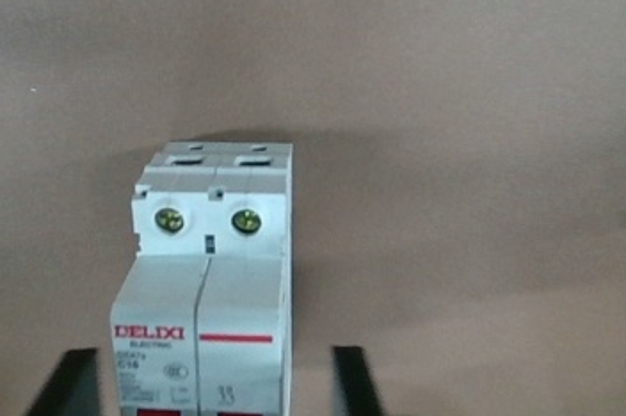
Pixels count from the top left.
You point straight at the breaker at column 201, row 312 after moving 0.0 in to the left and 0.9 in up.
